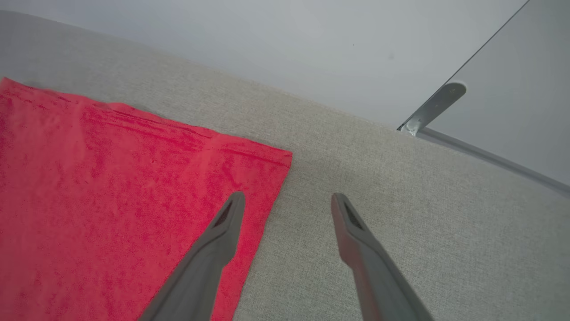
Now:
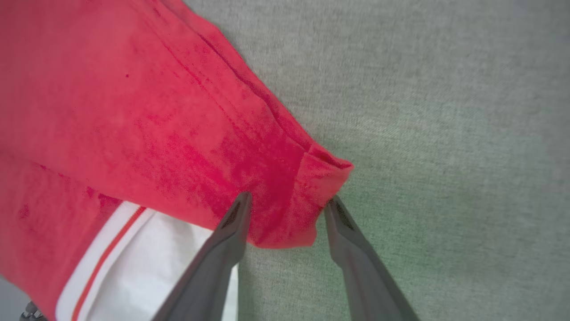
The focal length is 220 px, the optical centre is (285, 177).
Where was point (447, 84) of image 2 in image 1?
out of view
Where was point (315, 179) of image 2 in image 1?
moved
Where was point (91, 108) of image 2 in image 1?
out of view
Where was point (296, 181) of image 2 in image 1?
moved
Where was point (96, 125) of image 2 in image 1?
out of view
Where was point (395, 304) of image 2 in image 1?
on the gripper
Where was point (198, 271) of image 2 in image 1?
on the gripper
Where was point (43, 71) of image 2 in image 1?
out of view
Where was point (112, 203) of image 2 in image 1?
out of view
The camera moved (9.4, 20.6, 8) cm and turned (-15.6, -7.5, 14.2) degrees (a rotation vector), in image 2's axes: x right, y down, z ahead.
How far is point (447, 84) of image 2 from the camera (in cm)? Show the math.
Match in image 1: out of view, so can't triangulate
Estimated depth ≈ 10.5 cm
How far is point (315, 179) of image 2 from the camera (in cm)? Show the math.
Match in image 1: it moved, so can't triangulate
Estimated depth ≈ 10.6 cm
